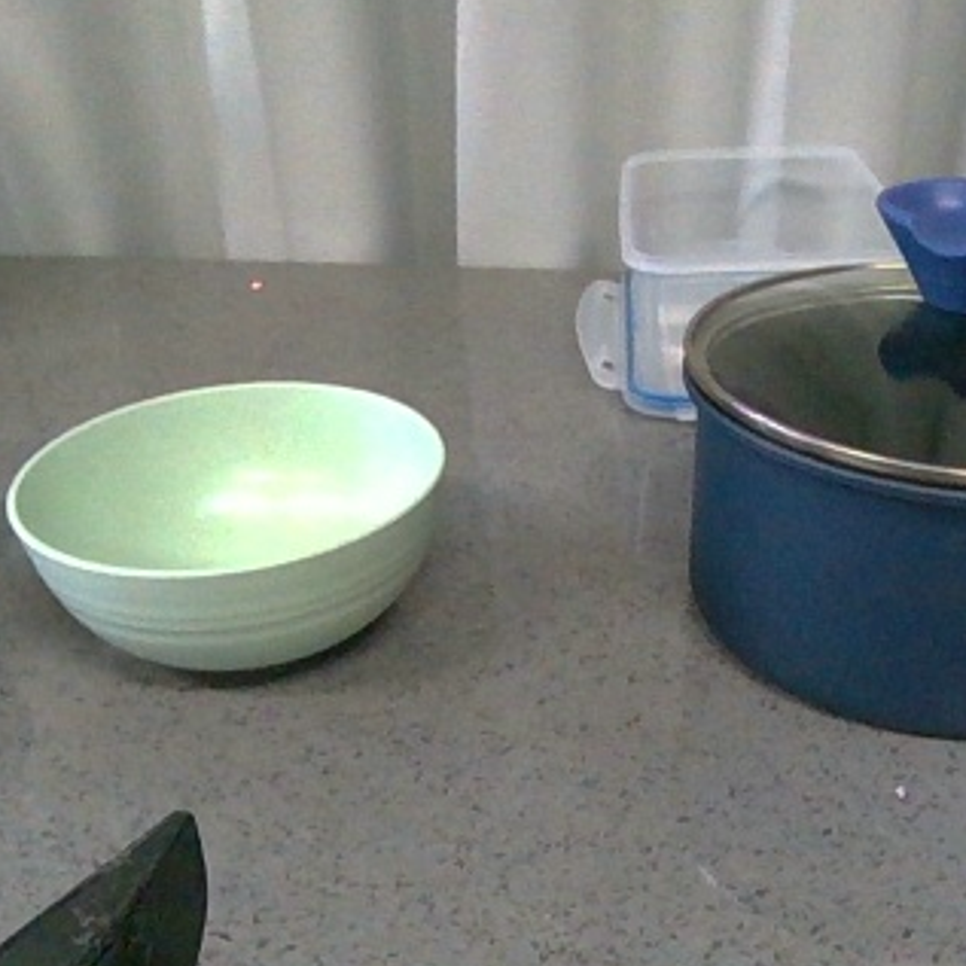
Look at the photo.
<question>After the wrist spins the camera 180 degrees about its viewing axis, where does the green bowl at (x=230, y=528) appear, left or right?</question>
<answer>right</answer>
<question>Which half of the photo, right or left, would you crop off to keep the green bowl at (x=230, y=528)?</question>
<answer>right</answer>
